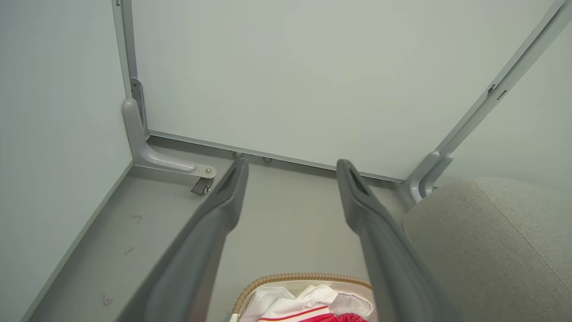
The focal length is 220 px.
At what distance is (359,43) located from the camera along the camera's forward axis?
1.739ft

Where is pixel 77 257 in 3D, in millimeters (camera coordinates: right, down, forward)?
(-443, 223, 426)

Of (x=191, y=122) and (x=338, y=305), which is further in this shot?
(x=191, y=122)

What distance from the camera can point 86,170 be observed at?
0.38 m

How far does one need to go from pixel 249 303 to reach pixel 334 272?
290 millimetres

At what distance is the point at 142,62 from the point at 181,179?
0.33 metres

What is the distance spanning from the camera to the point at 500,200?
43.8 cm

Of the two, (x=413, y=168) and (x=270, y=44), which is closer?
(x=270, y=44)

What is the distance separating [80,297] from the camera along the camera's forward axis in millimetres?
382

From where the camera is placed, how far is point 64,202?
1.103 ft

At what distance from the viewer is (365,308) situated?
0.41 meters

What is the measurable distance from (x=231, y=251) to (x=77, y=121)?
41.0 cm

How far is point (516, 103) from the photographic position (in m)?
0.66

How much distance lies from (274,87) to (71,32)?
407 mm

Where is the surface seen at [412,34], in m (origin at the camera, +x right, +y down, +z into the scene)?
(0.304, -0.287, 0.522)

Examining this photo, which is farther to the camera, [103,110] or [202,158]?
[202,158]

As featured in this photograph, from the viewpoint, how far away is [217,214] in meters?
0.08

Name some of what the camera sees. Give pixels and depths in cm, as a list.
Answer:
- basket (304, 278): 39.1 cm
- clothing (309, 308): 38.8 cm
